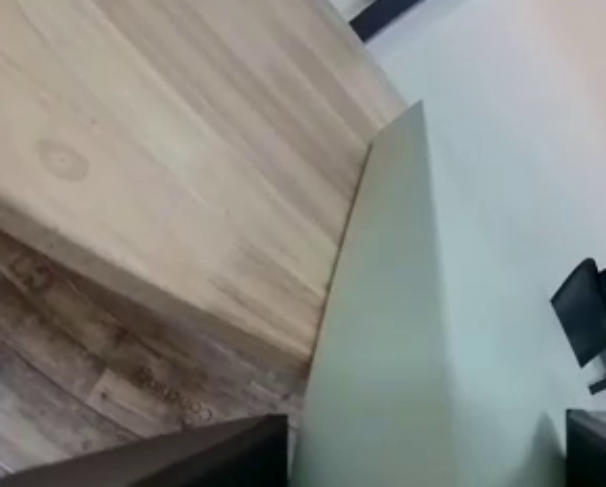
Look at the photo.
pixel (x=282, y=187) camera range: 144 mm
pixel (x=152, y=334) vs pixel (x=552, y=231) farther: pixel (x=552, y=231)
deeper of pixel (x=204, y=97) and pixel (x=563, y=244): pixel (x=563, y=244)
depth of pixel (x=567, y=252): 991 mm
